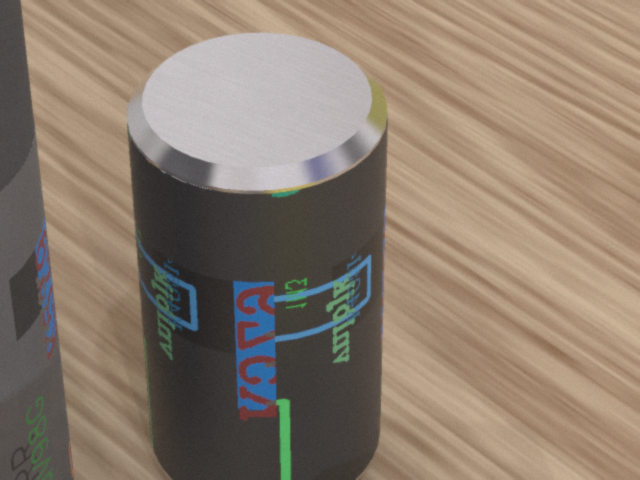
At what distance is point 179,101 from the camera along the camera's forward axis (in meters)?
0.520

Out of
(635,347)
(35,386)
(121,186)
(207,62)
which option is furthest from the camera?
(121,186)

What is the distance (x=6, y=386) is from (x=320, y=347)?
94mm

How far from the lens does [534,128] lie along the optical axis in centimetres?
71.6

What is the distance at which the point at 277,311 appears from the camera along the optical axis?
52.4 cm

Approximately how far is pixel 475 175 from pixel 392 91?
0.181ft

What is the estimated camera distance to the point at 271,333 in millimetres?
529

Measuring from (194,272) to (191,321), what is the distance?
1.7 centimetres

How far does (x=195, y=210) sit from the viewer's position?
1.664 ft

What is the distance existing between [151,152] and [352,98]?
53mm

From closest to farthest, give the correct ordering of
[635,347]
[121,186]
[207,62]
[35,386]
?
[35,386], [207,62], [635,347], [121,186]

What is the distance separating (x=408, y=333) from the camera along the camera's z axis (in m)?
0.635

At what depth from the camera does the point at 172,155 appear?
505 millimetres

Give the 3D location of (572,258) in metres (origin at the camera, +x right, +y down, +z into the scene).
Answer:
(0.081, 0.006, 0.662)

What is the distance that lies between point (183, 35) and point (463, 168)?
12.7 centimetres

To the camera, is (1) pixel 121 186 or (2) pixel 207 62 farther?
(1) pixel 121 186

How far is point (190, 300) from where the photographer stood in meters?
0.528

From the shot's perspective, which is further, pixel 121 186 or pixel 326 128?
pixel 121 186

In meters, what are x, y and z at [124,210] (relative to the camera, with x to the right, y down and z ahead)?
(-0.064, -0.010, 0.681)

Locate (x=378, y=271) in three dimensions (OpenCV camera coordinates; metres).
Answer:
(0.015, 0.008, 0.544)

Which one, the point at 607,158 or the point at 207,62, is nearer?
the point at 207,62

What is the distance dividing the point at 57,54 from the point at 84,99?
0.100ft

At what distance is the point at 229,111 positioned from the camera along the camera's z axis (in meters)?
0.517
